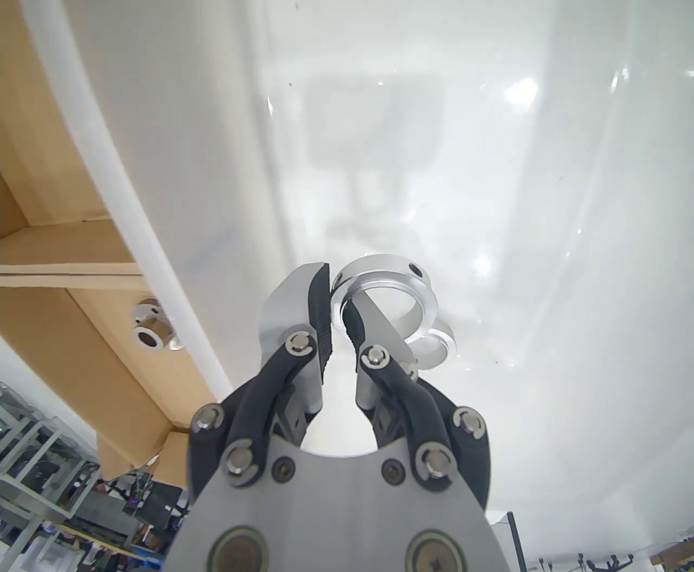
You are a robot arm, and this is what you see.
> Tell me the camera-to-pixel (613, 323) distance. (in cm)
16.6 cm
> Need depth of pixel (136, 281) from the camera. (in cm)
12.3 cm
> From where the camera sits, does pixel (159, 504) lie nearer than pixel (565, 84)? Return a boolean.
False
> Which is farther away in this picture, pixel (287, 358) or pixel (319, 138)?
Pixel (319, 138)
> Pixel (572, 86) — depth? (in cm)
10.8 cm
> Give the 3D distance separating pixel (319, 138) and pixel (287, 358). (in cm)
11.7 cm
